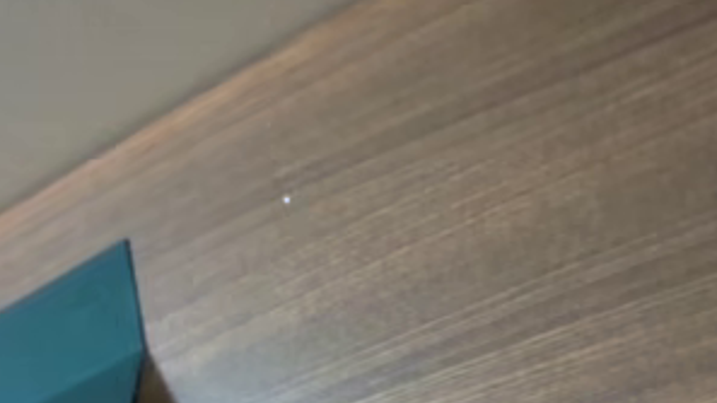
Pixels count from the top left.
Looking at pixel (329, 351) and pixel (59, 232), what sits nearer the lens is pixel (329, 351).
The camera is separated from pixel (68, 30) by 46.8 cm.
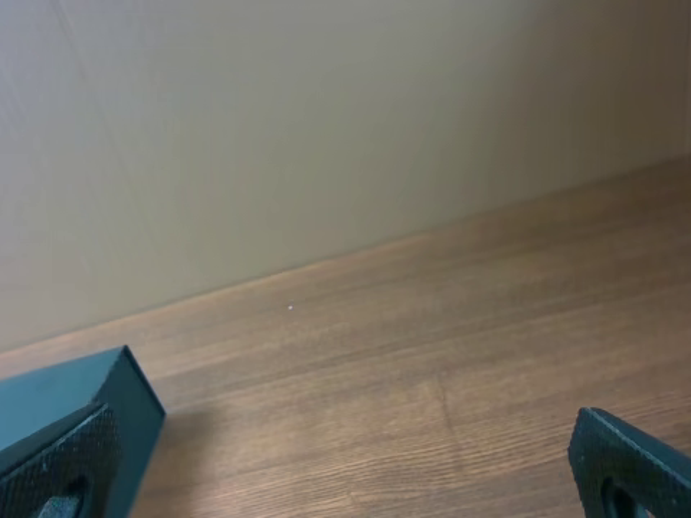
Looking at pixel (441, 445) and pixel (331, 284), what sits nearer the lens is pixel (441, 445).
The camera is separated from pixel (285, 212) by 61.7 cm.
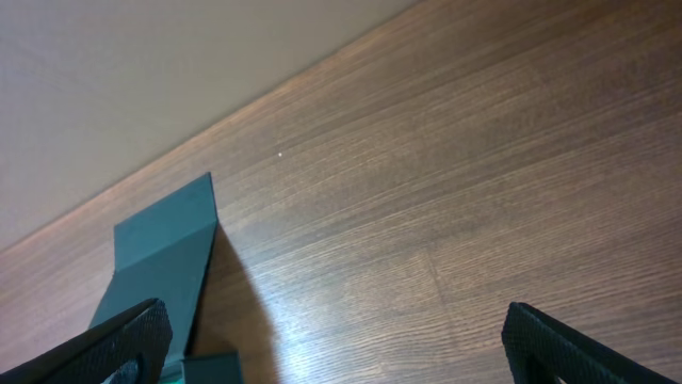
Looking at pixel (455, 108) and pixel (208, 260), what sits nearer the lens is pixel (455, 108).
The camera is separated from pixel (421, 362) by 31.4 cm.
